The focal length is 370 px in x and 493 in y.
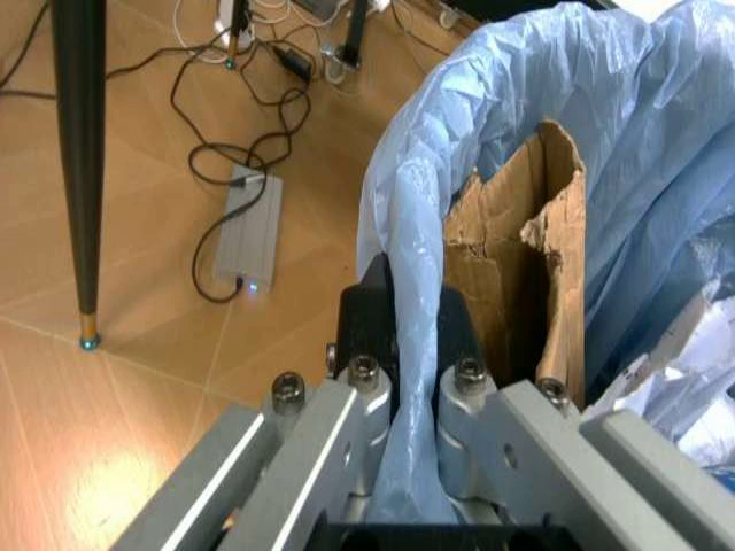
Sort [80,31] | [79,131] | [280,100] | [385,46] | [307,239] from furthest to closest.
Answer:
[385,46], [280,100], [307,239], [79,131], [80,31]

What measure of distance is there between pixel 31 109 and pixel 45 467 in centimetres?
63.6

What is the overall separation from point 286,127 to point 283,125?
0.038ft

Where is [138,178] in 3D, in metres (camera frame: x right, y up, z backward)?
(-0.552, 0.183, -0.899)

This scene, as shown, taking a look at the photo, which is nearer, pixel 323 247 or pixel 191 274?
pixel 191 274

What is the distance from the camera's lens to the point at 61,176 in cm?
83.2

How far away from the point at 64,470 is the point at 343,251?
27.30 inches

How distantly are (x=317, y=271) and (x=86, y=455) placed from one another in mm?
561

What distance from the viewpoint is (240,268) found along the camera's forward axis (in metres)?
0.87

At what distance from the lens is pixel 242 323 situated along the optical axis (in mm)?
860

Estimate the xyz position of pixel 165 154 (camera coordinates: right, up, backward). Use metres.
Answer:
(-0.513, 0.241, -0.954)

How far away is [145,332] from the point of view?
77.1cm

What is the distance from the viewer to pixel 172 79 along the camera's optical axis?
41.59 inches

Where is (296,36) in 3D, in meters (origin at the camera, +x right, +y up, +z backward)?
(-0.246, 0.662, -1.345)

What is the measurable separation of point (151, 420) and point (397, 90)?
1.21 m

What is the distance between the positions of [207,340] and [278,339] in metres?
0.16

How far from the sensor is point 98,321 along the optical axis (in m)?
0.75

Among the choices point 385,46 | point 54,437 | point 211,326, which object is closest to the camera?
point 54,437

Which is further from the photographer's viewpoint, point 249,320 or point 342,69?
point 342,69

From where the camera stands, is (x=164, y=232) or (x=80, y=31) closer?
(x=80, y=31)

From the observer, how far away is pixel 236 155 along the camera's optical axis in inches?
40.88

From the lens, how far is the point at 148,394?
730 mm

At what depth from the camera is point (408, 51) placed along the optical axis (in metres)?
1.62
